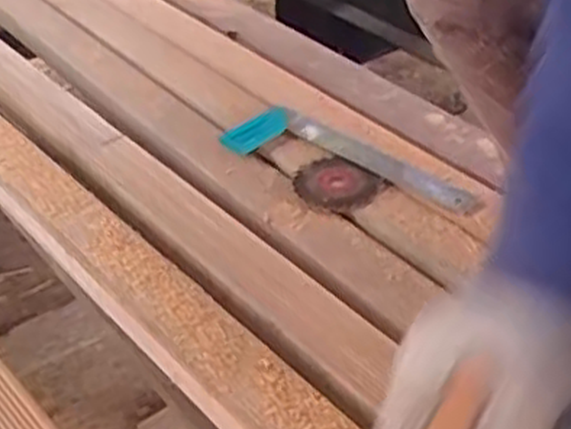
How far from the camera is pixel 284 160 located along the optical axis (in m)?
0.989

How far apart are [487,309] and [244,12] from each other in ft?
3.878

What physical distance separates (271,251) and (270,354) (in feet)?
0.532

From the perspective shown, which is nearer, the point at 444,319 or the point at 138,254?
the point at 444,319

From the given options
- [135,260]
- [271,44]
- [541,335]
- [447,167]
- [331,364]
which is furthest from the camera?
[271,44]

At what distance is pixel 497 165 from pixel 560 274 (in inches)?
27.53

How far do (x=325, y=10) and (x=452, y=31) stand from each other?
1498 mm

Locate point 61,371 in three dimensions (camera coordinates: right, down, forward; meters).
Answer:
(-0.560, 0.393, 2.060)

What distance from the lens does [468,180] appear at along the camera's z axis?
92.3 cm

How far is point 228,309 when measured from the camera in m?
0.801

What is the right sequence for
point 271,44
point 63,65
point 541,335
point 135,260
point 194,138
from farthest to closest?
point 271,44 → point 63,65 → point 194,138 → point 135,260 → point 541,335

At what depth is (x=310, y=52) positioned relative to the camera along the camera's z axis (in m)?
1.365

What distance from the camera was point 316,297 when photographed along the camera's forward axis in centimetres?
80.2

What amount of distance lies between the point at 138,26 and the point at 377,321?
31.24 inches

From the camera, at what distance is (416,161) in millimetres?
959

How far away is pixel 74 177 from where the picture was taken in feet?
3.267

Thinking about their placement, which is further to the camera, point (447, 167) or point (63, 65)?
point (63, 65)

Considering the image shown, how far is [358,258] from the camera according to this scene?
84.3 centimetres

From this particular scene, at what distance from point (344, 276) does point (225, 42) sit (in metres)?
0.652

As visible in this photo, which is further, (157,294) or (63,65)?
(63,65)

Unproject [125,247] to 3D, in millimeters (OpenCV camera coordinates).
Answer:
(-166, 34, 857)

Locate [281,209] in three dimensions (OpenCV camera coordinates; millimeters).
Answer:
(-4, -5, 920)

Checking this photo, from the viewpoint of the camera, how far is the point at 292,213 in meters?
0.913
